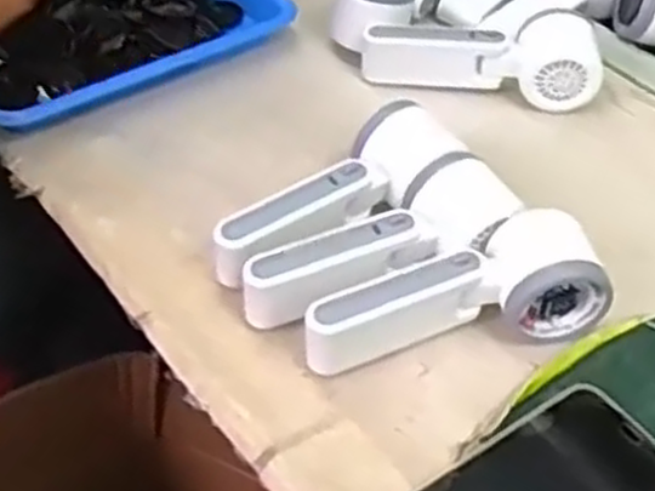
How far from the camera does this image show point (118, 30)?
695 millimetres

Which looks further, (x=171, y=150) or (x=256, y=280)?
(x=171, y=150)

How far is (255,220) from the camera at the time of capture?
1.739 ft

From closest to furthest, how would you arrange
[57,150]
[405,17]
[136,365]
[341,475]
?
[341,475], [57,150], [405,17], [136,365]

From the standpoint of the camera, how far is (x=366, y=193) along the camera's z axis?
0.563m

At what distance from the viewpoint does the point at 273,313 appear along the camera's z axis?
517 millimetres

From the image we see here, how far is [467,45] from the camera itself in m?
0.669

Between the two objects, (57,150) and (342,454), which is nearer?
(342,454)

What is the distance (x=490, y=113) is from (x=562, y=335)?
20.7 cm

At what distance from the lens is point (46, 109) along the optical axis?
0.610m

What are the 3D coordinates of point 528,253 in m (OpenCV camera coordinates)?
(0.111, 0.004, 0.524)

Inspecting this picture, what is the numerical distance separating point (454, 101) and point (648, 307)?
214mm

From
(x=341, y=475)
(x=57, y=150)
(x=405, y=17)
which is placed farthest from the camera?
(x=405, y=17)

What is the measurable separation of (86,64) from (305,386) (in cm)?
30.8

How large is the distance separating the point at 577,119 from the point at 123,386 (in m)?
0.483

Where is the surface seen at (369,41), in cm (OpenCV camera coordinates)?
(3.0, -14.7, 67.4)

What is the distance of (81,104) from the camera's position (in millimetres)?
625

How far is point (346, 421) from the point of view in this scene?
1.597 feet

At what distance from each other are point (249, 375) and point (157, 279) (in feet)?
0.272

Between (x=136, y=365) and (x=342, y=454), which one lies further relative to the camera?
(x=136, y=365)

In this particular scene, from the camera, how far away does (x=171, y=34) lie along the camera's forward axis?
0.713 meters

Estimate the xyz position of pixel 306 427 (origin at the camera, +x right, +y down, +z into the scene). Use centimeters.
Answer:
(-1.1, 9.3, 49.2)

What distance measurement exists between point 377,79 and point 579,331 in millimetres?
256
